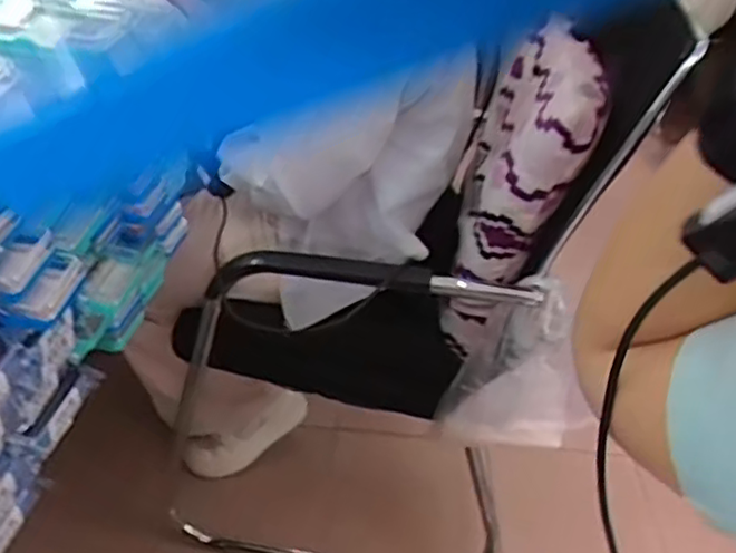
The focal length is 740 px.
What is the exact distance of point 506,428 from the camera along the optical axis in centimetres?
92.7

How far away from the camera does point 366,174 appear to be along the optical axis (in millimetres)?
807

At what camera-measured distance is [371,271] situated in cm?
82.4

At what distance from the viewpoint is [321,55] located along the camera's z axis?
66.1cm

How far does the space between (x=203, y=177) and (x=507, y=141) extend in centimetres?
35.3

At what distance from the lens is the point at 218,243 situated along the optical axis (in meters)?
0.918

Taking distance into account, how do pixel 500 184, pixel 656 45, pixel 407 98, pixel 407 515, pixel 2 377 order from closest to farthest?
pixel 2 377
pixel 656 45
pixel 407 98
pixel 500 184
pixel 407 515

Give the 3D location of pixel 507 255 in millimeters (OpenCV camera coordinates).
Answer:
(154, -23, 810)

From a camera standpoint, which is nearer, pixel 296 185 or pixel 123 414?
pixel 296 185

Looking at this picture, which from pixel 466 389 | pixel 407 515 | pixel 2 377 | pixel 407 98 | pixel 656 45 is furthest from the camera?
pixel 407 515

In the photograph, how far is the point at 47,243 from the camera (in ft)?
1.454

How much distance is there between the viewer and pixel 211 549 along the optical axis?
1.156 m

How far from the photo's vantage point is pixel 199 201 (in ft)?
2.899

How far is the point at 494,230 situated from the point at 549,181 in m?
0.088

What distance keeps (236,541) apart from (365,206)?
24.63 inches

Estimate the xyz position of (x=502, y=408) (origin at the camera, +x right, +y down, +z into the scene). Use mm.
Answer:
(164, 161, 901)

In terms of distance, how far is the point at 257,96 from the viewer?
0.746m

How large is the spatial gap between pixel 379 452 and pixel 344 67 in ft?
2.667

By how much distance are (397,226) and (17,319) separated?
1.621 ft

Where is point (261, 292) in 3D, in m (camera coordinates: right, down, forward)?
(-0.134, 0.020, 0.931)

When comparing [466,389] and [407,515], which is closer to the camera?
[466,389]

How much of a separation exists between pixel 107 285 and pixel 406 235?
0.394m
